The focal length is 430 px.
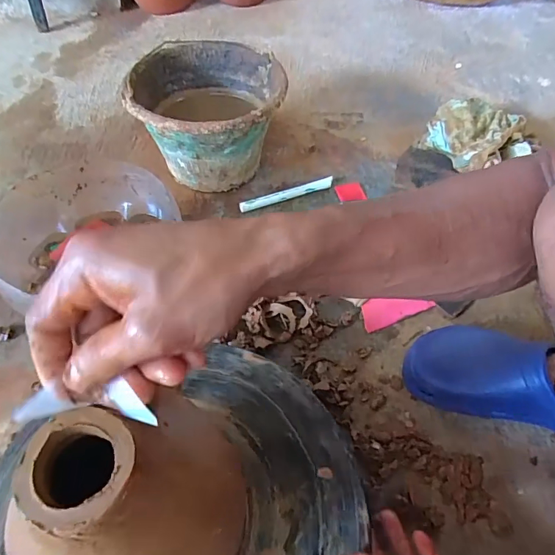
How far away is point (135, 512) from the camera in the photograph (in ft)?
0.732

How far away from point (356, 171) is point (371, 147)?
8.0cm

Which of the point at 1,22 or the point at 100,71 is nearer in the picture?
the point at 100,71

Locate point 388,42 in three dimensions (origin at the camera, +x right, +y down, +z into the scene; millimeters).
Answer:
(282, -599, 1098)

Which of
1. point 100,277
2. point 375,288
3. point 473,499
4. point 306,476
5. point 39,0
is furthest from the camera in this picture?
point 39,0

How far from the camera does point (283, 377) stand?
1.477 ft

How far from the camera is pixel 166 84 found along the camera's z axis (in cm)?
75.8

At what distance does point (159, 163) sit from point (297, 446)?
1.894 ft

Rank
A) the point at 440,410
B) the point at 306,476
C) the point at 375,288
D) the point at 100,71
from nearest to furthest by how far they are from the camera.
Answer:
the point at 375,288, the point at 306,476, the point at 440,410, the point at 100,71

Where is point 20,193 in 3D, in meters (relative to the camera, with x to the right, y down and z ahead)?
(-0.355, -0.116, 0.582)

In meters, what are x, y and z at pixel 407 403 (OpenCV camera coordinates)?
(0.158, 0.154, 0.527)

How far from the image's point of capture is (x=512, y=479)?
0.482 metres

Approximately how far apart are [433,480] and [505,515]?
0.077 m

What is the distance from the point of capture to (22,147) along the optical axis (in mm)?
841

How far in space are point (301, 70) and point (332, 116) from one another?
193mm

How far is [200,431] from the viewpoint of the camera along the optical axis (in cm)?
30.9

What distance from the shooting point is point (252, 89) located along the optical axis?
0.767 metres

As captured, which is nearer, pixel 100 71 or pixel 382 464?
pixel 382 464

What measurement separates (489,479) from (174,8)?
1395 millimetres

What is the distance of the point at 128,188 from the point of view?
25.48 inches

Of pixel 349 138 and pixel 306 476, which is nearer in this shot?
pixel 306 476

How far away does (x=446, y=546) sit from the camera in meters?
0.443

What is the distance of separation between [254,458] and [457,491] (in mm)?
239
